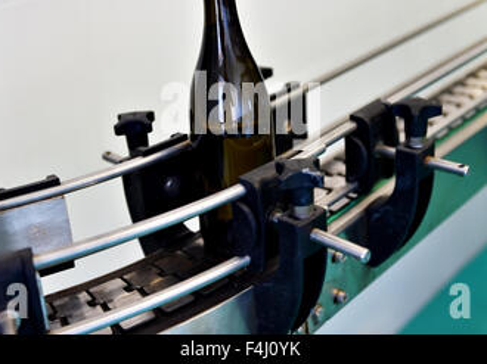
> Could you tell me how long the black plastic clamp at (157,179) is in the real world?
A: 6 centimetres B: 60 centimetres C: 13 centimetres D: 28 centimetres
C
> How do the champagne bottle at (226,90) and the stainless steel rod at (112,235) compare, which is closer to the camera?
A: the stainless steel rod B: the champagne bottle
A
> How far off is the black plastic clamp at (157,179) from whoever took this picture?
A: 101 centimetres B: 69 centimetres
A
